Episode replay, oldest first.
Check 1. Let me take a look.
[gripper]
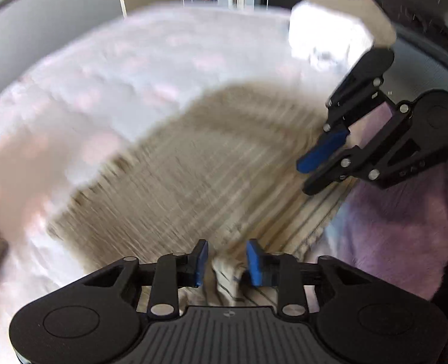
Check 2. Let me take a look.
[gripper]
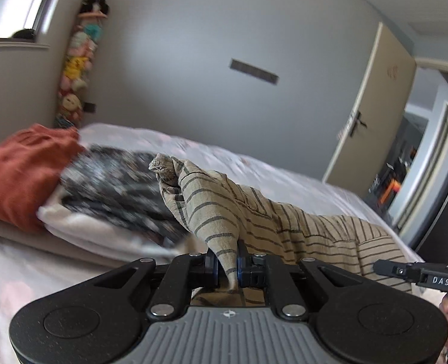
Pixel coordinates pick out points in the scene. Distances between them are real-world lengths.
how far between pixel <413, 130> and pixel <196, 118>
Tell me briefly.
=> The Euclidean distance from pixel <413, 130> to pixel <196, 118> measures 3996 millimeters.
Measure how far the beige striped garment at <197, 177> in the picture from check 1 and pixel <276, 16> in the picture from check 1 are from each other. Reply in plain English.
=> Straight-line distance, the beige striped garment at <197, 177> in the picture from check 1 to pixel <276, 16> in the picture from check 1: 921 millimeters.
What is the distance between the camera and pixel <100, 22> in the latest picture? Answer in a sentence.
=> The estimated depth of pixel <100, 22> in the latest picture from the camera is 1229 millimeters.
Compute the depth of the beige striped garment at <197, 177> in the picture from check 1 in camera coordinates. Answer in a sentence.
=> The range from the camera to the beige striped garment at <197, 177> in the picture from check 1 is 263 millimeters.
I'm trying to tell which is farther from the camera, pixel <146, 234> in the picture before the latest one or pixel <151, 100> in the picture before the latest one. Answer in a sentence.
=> Checking pixel <146, 234> in the picture before the latest one against pixel <151, 100> in the picture before the latest one, the farther from the camera turns out to be pixel <151, 100> in the picture before the latest one.
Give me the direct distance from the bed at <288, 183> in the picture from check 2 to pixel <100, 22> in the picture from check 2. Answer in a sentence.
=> Between the bed at <288, 183> in the picture from check 2 and pixel <100, 22> in the picture from check 2, the distance is 1856 millimeters.
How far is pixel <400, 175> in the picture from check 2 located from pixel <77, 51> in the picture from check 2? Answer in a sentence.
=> Going straight from pixel <400, 175> in the picture from check 2 to pixel <77, 51> in the picture from check 2 covers 4678 millimeters.
